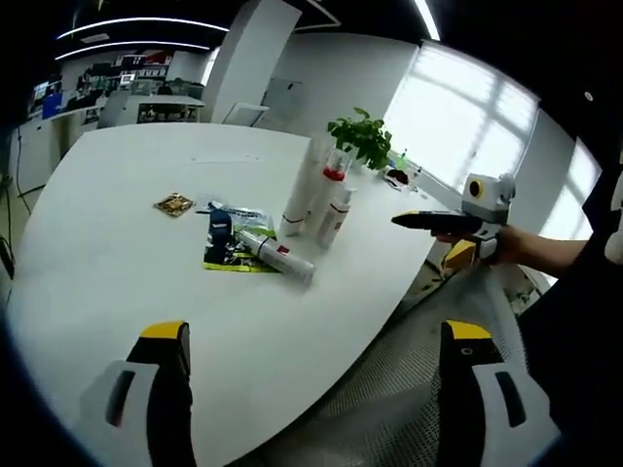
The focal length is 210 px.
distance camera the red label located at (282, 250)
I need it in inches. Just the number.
11.2

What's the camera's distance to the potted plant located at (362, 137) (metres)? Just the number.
0.949

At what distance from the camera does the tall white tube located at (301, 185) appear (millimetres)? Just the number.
319

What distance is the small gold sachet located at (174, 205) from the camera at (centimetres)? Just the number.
31.1

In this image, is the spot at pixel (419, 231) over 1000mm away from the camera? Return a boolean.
False

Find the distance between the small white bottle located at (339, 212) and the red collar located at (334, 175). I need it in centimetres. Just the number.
6.5

